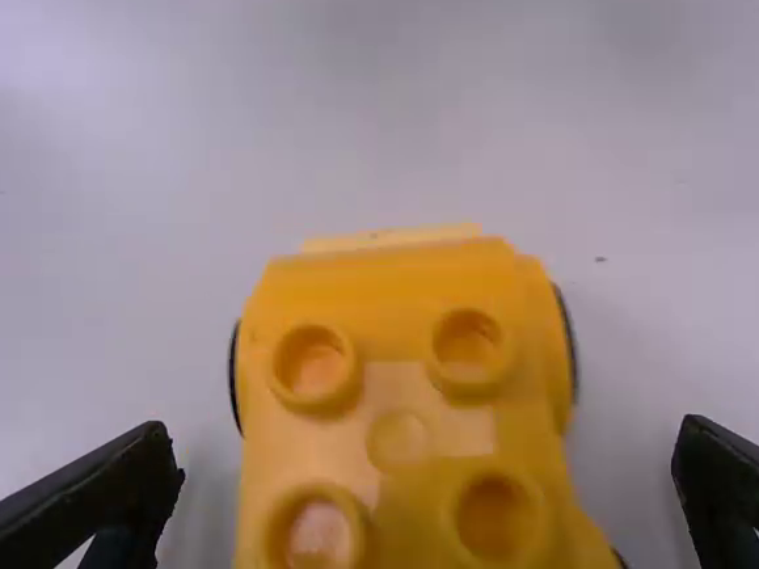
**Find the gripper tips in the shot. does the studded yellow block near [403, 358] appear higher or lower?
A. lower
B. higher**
B

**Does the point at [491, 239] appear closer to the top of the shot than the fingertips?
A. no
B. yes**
B

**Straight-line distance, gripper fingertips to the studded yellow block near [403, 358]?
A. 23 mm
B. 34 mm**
B

